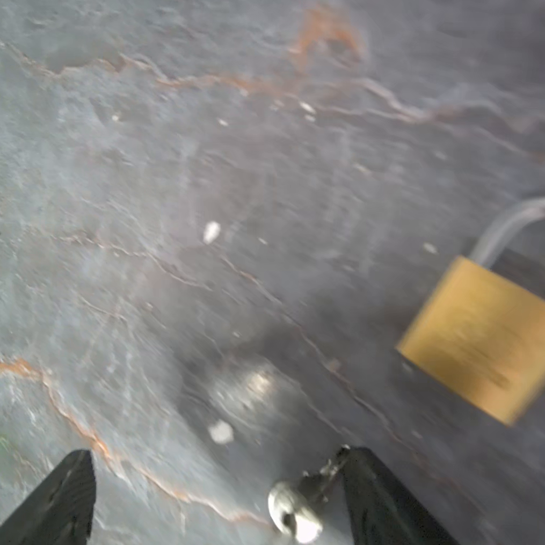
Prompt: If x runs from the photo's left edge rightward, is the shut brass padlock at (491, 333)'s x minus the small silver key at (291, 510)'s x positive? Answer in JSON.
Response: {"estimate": "yes"}

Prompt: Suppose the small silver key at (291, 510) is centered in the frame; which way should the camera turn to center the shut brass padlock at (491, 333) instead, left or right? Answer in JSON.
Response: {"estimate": "right"}

